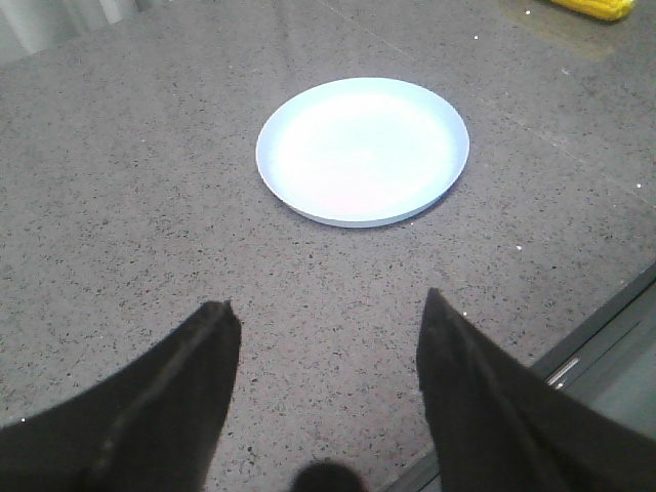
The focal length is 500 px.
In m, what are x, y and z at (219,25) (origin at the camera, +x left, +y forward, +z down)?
(0.136, 0.630, -0.247)

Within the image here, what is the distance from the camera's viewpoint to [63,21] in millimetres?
637

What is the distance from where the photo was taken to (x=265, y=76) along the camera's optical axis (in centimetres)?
54.9

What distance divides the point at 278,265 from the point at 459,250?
0.451 ft

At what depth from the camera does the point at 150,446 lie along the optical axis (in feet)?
0.25

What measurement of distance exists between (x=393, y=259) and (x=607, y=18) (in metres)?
0.39

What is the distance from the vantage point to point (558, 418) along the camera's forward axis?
0.238 ft

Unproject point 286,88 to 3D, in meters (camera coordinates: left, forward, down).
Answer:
(0.045, 0.530, -0.142)

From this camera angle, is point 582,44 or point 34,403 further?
point 582,44

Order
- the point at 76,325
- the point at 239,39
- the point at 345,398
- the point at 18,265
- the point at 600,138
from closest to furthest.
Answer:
the point at 345,398, the point at 76,325, the point at 18,265, the point at 600,138, the point at 239,39

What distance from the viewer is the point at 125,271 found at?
0.40 meters

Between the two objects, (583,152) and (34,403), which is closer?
(34,403)

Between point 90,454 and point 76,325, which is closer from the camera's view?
point 90,454

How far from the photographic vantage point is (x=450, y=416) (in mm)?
99

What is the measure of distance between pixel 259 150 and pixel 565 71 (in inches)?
12.38

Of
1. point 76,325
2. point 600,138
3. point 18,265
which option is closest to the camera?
point 76,325

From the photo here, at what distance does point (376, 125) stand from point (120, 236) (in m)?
0.25

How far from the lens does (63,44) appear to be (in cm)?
63.4

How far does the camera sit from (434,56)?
542 mm

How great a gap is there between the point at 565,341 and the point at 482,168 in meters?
0.16

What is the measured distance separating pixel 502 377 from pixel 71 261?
1.309ft

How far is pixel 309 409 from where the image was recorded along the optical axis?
1.026 ft

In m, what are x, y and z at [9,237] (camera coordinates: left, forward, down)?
(0.271, 0.430, 0.012)
